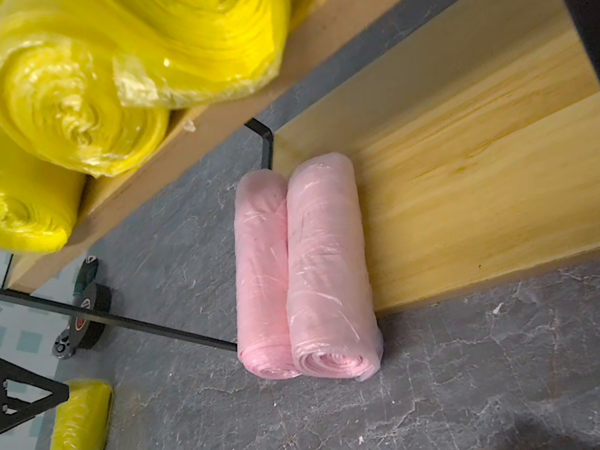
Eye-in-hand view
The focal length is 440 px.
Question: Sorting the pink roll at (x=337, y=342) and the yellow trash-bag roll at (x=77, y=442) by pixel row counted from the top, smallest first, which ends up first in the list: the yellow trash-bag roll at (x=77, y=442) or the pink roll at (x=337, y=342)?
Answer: The pink roll.

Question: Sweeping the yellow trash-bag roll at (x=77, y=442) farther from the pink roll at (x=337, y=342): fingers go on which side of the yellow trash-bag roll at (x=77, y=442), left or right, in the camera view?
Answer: Right.

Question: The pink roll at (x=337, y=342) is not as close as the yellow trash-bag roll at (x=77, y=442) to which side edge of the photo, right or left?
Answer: Left.

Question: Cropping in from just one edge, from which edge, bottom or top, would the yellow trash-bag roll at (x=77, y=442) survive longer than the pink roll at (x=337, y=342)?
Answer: Top.

